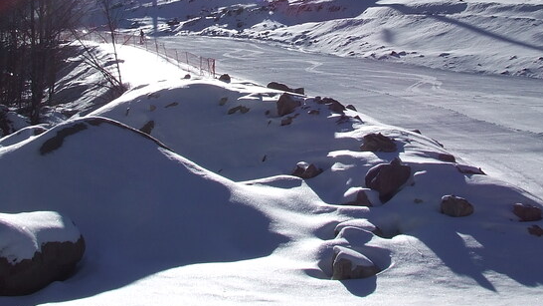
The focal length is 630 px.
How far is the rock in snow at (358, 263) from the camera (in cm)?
516.0
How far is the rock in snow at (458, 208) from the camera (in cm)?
630.9
